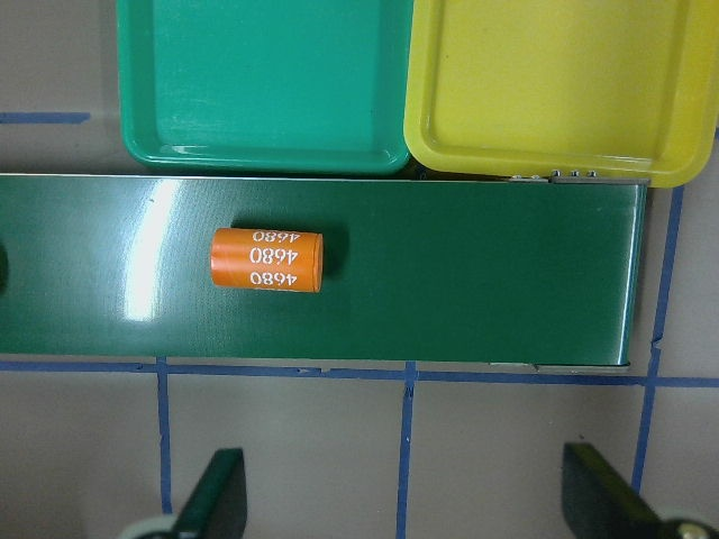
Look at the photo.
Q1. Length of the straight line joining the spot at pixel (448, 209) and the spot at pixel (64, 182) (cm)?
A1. 30.7 cm

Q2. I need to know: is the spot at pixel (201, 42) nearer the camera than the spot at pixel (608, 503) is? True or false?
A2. false

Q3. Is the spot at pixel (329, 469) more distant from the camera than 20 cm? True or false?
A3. true

